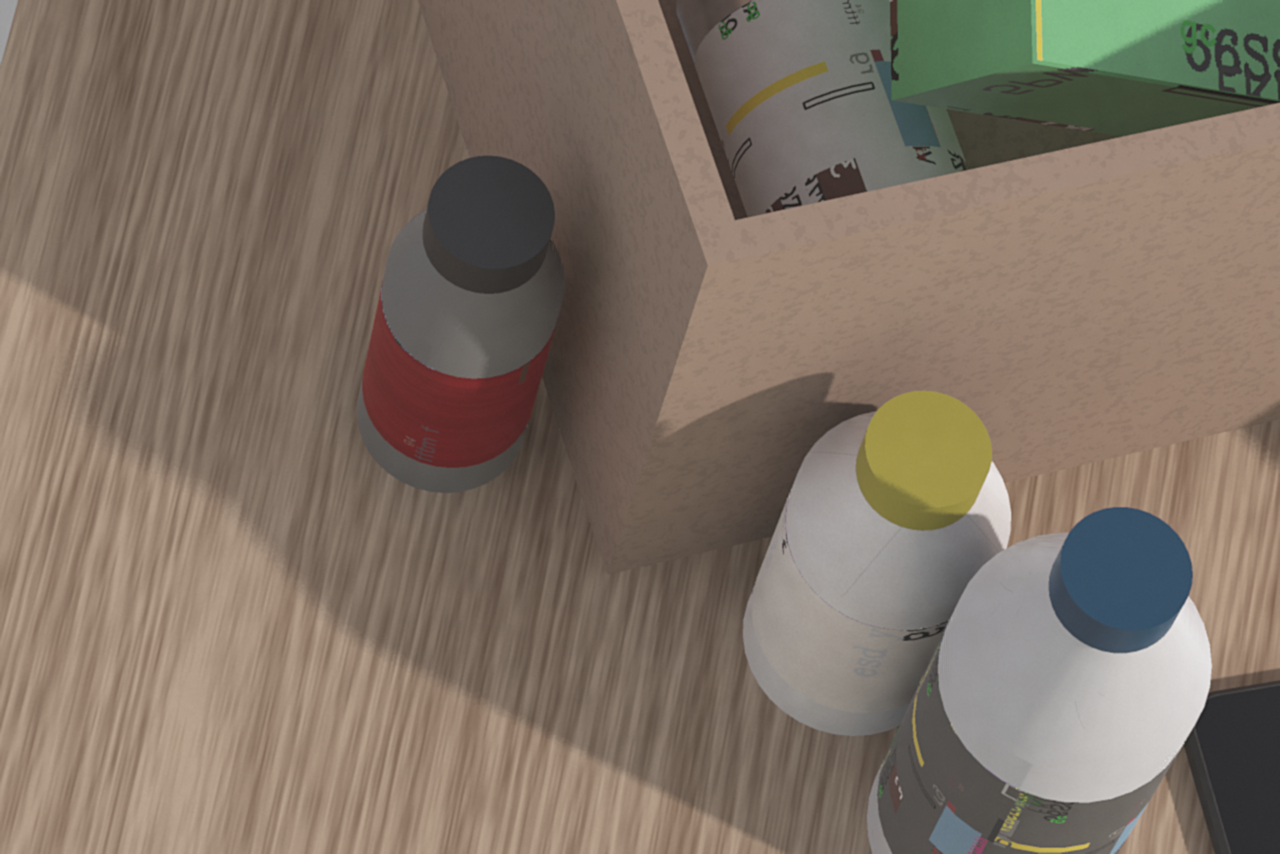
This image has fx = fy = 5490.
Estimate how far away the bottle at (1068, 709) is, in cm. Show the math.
True span ≈ 6.0 cm
Edge pixels: (936, 647), (1173, 759)
Span in the image = √((1173 - 936)² + (759 - 647)²) = 262 px
Depth = focal length × true span / span in the image = 5490 × 6.0 / 262 = 125.7 cm
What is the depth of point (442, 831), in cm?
133.7
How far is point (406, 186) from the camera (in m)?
1.41
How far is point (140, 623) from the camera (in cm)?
135.0
